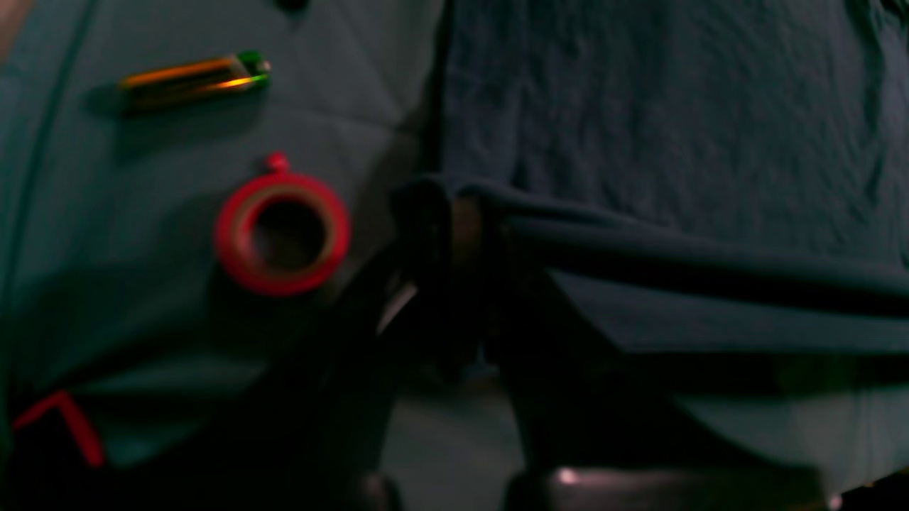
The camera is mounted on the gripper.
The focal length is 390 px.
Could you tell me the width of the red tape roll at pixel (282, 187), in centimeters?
4.7 cm wide.
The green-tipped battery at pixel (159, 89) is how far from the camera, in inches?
Its depth is about 5.9 in.
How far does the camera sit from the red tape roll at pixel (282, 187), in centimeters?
I'd say 14.9 cm.
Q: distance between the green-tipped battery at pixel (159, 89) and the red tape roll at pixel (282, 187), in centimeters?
About 6.3 cm apart.
